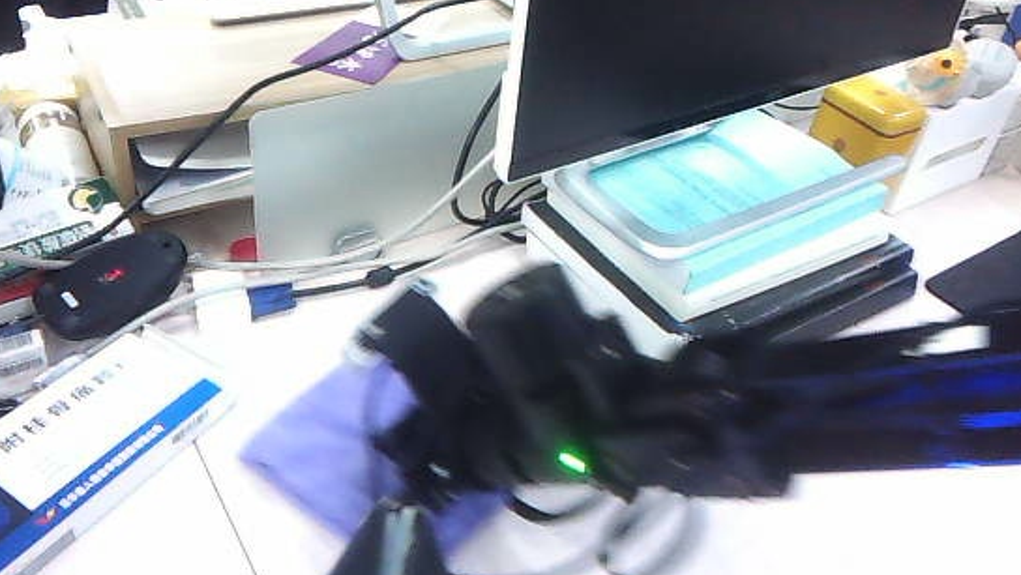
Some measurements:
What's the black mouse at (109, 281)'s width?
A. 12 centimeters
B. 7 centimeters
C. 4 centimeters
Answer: B.
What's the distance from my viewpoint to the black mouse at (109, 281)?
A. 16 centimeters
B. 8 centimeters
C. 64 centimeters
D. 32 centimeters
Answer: C.
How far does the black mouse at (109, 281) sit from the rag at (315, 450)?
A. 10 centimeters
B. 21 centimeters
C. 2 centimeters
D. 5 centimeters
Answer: B.
